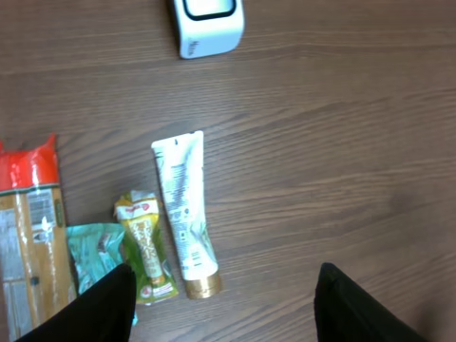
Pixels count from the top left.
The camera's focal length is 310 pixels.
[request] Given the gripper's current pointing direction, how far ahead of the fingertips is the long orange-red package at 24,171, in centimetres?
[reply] 24.2 cm.
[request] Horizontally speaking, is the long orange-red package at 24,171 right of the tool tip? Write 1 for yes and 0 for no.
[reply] 0
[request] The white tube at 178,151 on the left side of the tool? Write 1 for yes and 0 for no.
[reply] 1
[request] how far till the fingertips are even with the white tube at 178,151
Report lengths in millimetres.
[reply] 313 mm.
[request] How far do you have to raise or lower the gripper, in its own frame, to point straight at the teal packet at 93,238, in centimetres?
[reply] Down by 16.3 cm.
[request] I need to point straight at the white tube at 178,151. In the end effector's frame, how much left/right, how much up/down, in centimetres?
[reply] Left by 5.7 cm, down by 8.6 cm.
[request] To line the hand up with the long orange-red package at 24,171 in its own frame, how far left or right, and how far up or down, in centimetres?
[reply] Left by 22.4 cm, down by 8.1 cm.
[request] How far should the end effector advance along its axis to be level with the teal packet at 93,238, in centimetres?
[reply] 22.5 cm.
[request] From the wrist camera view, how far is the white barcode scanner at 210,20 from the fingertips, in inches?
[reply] 15.0 in.
